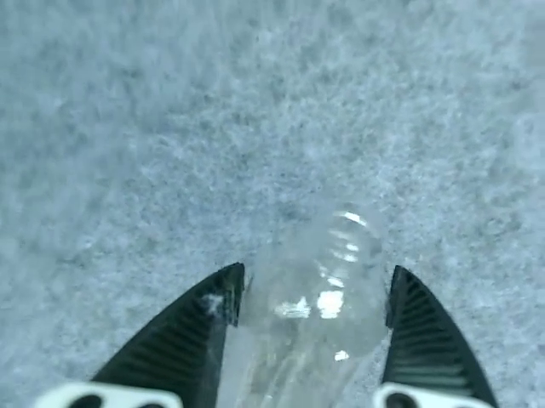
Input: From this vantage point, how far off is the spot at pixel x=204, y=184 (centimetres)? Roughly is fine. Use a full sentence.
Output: Relative to the camera, the spot at pixel x=204, y=184 sits at a depth of 13 cm.
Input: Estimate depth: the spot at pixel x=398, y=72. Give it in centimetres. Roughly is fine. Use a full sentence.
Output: The spot at pixel x=398, y=72 has a depth from the camera of 12 cm.
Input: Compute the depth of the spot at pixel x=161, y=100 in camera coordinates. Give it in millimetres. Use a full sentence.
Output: The camera sees the spot at pixel x=161, y=100 at a depth of 122 mm.
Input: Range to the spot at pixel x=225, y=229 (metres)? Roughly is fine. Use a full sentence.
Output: The z-distance from the camera to the spot at pixel x=225, y=229 is 0.14 m.
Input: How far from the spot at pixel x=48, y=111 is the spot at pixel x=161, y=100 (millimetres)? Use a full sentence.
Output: As the crow flies, the spot at pixel x=161, y=100 to the spot at pixel x=48, y=111 is 37 mm.
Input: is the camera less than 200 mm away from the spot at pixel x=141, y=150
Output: yes
